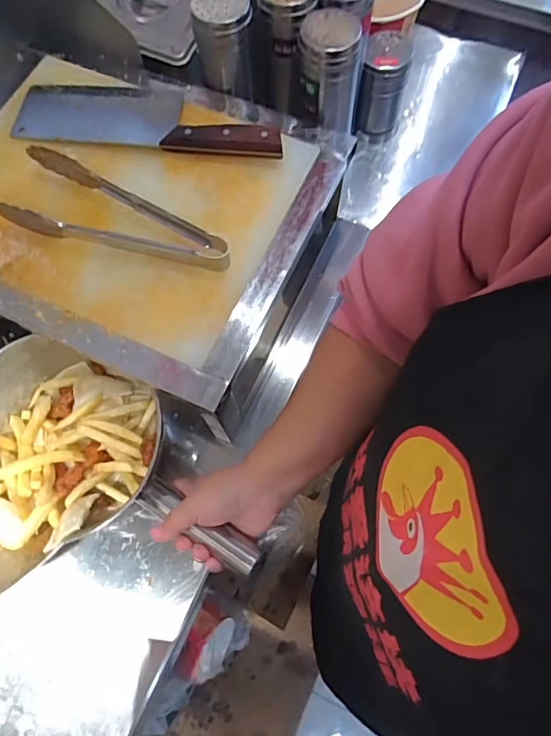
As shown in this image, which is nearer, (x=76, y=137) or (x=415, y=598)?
(x=415, y=598)

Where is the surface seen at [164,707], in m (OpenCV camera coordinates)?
(-0.179, 0.547, 0.736)

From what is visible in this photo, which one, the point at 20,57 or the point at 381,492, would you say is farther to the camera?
the point at 20,57

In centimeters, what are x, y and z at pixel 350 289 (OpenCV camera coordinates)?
(5.7, -5.8, 36.0)

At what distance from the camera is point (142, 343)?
1.444 feet

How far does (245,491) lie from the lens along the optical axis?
39.7cm

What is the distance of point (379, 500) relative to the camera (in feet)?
0.973

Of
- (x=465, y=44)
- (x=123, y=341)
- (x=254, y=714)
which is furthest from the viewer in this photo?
(x=254, y=714)

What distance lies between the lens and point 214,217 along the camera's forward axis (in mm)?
489

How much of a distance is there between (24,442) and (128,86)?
0.412 meters

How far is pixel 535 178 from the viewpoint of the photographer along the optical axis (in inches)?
8.48

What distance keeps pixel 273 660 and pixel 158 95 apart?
1.154 m

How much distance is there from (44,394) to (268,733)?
100.1cm

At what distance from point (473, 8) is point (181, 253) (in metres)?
0.635

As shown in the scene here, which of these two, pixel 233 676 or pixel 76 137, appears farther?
pixel 233 676

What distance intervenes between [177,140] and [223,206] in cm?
8.4

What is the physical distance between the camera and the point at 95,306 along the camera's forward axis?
45.5cm

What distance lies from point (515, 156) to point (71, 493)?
446 mm

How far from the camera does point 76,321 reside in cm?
44.9

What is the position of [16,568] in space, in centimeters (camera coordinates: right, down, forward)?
(-23.8, 18.5, 42.7)

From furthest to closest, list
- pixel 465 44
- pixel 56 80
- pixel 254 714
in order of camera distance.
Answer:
pixel 254 714, pixel 465 44, pixel 56 80

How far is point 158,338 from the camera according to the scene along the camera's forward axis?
17.39 inches

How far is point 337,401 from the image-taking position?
14.87 inches
